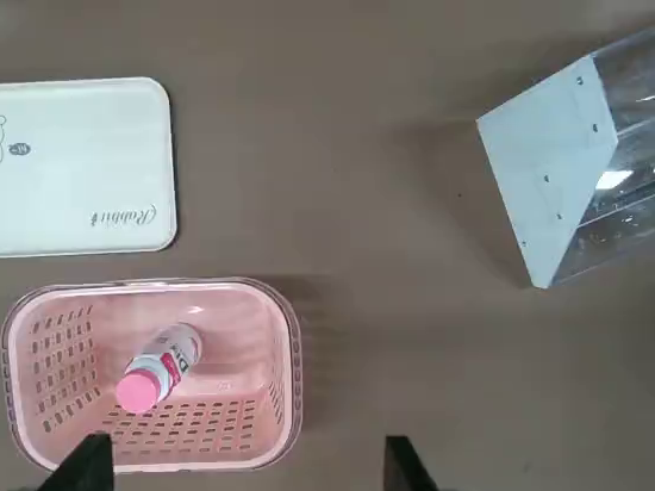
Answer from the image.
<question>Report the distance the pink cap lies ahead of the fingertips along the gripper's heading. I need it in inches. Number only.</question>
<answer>10</answer>
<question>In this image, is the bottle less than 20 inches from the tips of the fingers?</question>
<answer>Yes.</answer>
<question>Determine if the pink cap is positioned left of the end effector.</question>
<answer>Yes.</answer>
